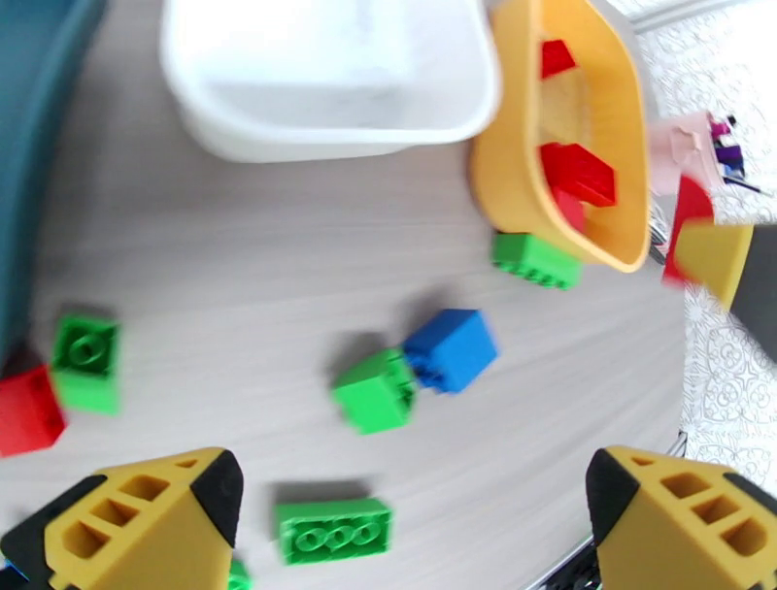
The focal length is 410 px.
Query: In the camera view, does sliding the blue lego seen at (455, 346) toward the green brick seen at (320, 531) mean moving it right or left?
Result: left
Query: If you crop this photo a little at a time from the bottom edge, which of the blue lego seen at (455, 346) or the green brick seen at (320, 531) gets cut off first?
Result: the green brick
Query: Is a leftward move in the image the correct choice for getting from the blue lego seen at (455, 346) to the green brick seen at (320, 531)?
Result: yes
